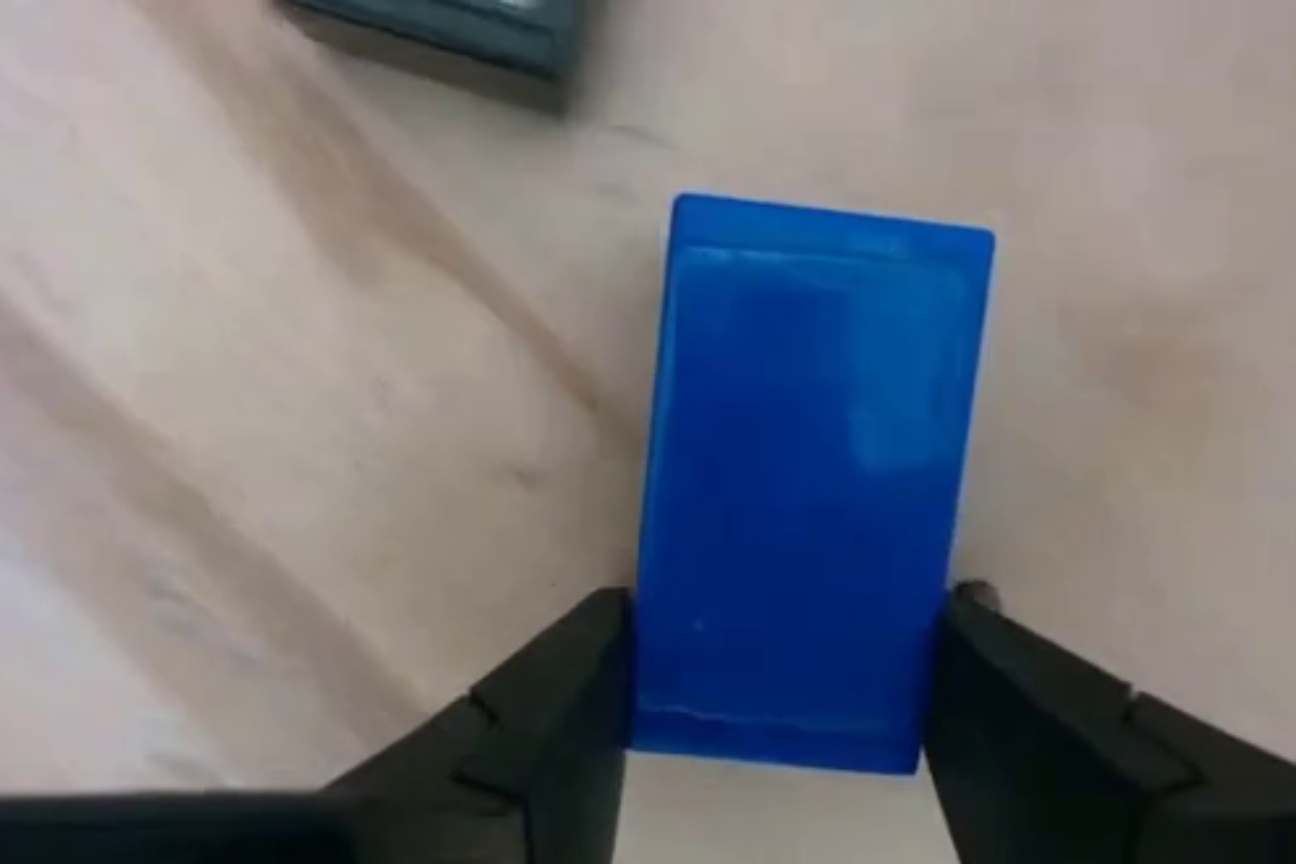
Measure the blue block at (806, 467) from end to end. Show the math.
Actual size ~ 6.1 cm
Edge pixels: (774, 761), (835, 212)
Apparent size = sqrt((835 - 774)**2 + (761 - 212)**2) = 552 px
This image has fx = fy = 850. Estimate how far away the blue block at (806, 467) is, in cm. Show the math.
Depth = focal length * actual size / apparent size = 850 * 6.1 / 552 = 9.4 cm
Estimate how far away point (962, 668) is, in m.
0.09
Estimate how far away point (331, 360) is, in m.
0.11
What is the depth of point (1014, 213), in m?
0.11
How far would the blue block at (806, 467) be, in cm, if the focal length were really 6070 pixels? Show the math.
Depth = focal length * actual size / apparent size = 6070 * 6.1 / 552 = 67.1 cm
